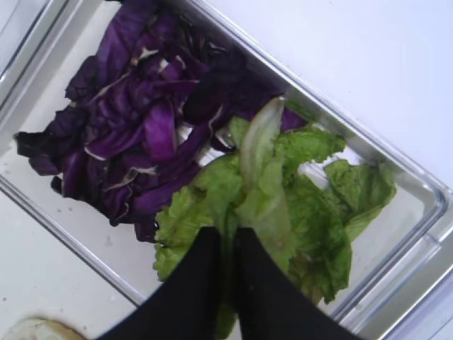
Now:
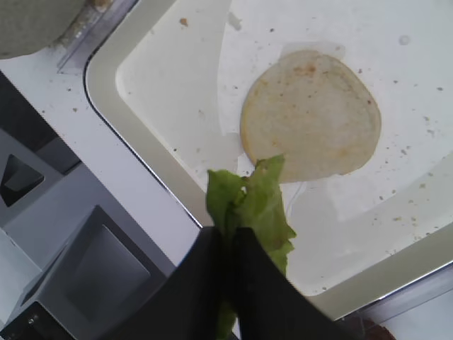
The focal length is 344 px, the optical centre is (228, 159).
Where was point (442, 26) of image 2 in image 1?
[133, 285]
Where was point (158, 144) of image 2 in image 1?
out of view
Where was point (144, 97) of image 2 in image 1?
out of view
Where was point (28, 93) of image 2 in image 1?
out of view
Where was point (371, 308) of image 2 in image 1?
out of view
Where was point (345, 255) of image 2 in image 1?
out of view
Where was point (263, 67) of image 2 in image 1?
out of view
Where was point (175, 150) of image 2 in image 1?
out of view
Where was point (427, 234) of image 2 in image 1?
out of view
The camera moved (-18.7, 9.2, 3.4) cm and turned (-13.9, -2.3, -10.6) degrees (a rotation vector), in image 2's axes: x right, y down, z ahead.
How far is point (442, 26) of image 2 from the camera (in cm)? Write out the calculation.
In image 1: (133, 285)
Lens distortion: small
With the camera's turn undone = (133, 285) rotated by (13.9, 2.3, 10.6) degrees = (139, 179)
Disparity in x = 139 − 442 = -303 px
Pixels from centre = 139 − 228 = -89 px
Depth = (focal length × move right − pixels from centre × move ahead) ÷ disparity = (344 × (-18.7) − (-89) × 3.4) ÷ (-303) = (-6432.8 − (-302.6)) ÷ (-303) = -6130.2 ÷ (-303) = 20.2 cm
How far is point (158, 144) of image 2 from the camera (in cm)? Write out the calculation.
In image 1: out of view, so can't triangulate
Depth by eye ≈ 26.6 cm
